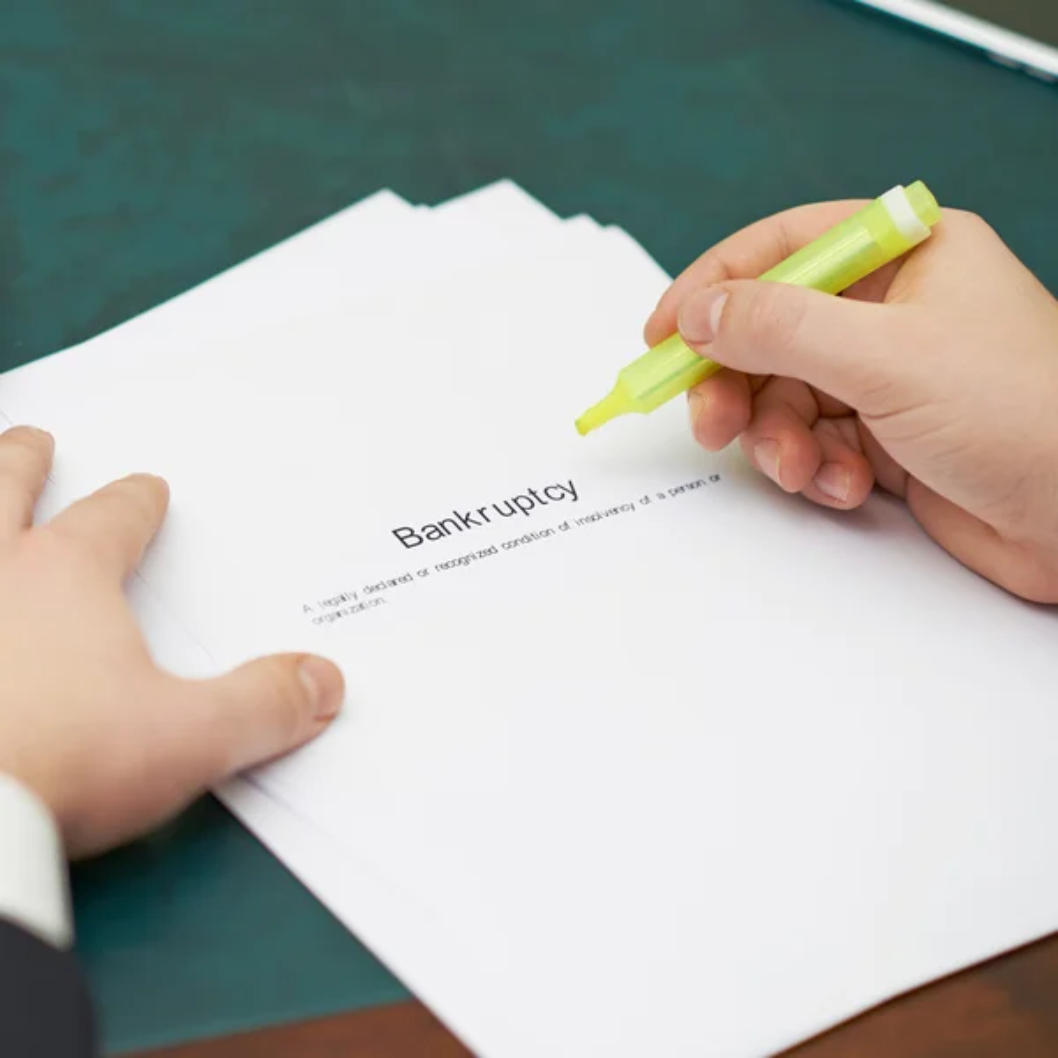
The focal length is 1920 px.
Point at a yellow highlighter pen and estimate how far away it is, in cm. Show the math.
Location: (799, 268)
Edge pixels: (577, 431), (933, 198)
Size in the image = √((933 − 577)² + (431 − 198)²) = 425 px
Real size ≈ 11.5 cm
Distance = focal length × real size ÷ size in the image = 1920 × 11.5 ÷ 425 = 52.0 cm
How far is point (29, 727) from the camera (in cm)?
44.3
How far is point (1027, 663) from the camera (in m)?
0.512
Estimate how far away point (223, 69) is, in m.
0.688
